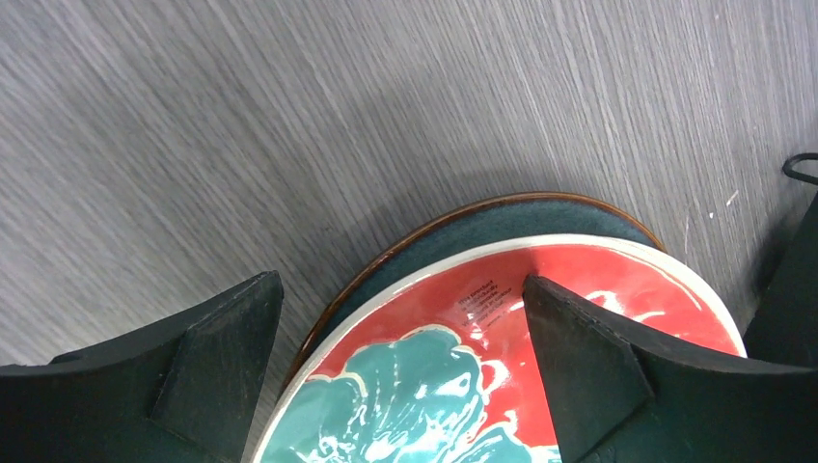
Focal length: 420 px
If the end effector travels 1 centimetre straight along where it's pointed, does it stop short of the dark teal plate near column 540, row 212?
yes
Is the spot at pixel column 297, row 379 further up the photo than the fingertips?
no
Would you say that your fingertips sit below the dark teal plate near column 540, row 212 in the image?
yes
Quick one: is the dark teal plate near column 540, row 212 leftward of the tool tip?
no
